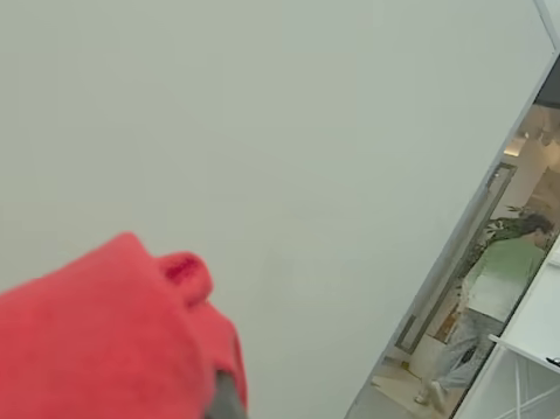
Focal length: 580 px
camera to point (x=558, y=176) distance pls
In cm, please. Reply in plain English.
Looking through the camera, point (x=558, y=176) is about 404.1 centimetres away.
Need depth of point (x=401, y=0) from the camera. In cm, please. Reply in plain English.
Along the camera's viewing axis, point (x=401, y=0) is 76.3 centimetres out.
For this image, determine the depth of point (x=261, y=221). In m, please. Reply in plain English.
Along the camera's viewing axis, point (x=261, y=221) is 0.733 metres out.
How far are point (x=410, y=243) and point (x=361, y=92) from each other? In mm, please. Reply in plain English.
The distance of point (x=410, y=243) from point (x=361, y=92) is about 341 millimetres.
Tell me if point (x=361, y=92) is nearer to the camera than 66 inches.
Yes.
